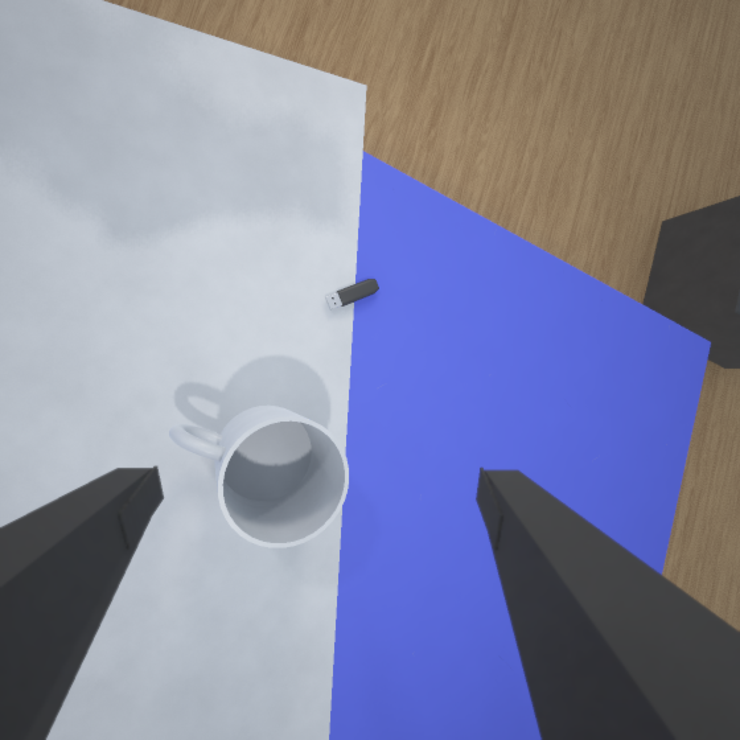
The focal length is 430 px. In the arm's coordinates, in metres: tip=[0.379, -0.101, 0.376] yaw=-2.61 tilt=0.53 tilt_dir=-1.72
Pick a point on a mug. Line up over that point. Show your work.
Mug: pixel (272, 473)
Where the gripper would land: (236, 402)
Gap right in the image ~ 0.031 m
Gap up in the image ~ -0.062 m
Image right, in the arm's axes = (cos(yaw), sin(yaw)) = (cos(-2.61), sin(-2.61)) = (-0.862, -0.507)
Image up, in the arm's axes = (-sin(yaw), cos(yaw)) = (0.507, -0.862)
Move = gap right * image right + gap up * image up = 0.031 * (-0.862, -0.507) + (-0.062) * (0.507, -0.862) = (-0.058, 0.038) m
Goal = tip + move = (0.379, -0.101) + (-0.058, 0.038) = (0.321, -0.063) m
Length of the move = sqrt((-0.058)**2 + 0.038**2) = 0.069 m
Already lined up (within 0.02 m)? 0.069 >= 0.02, so no
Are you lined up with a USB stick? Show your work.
USB stick: pixel (352, 294)
Where the gripper would land: (236, 402)
Gap right in the image ~ 0.100 m
Gap up in the image ~ 0.099 m
Image right, in the arm's axes = (cos(yaw), sin(yaw)) = (cos(-2.61), sin(-2.61)) = (-0.862, -0.507)
Image up, in the arm's axes = (-sin(yaw), cos(yaw)) = (0.507, -0.862)
Move = gap right * image right + gap up * image up = 0.100 * (-0.862, -0.507) + 0.099 * (0.507, -0.862) = (-0.036, -0.136) m
Goal = tip + move = (0.379, -0.101) + (-0.036, -0.136) = (0.343, -0.237) m
Length of the move = sqrt((-0.036)**2 + (-0.136)**2) = 0.141 m
Lined up (within 0.02 m)? 0.141 >= 0.02, so no
